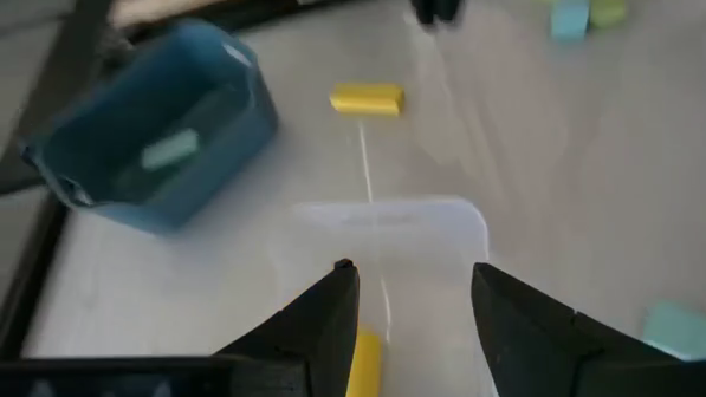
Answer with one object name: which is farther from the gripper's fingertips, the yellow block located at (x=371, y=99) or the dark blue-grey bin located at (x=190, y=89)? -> dark blue-grey bin
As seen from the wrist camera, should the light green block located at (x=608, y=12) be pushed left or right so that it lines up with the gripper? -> left
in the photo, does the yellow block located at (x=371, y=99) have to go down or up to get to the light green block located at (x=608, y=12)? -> up
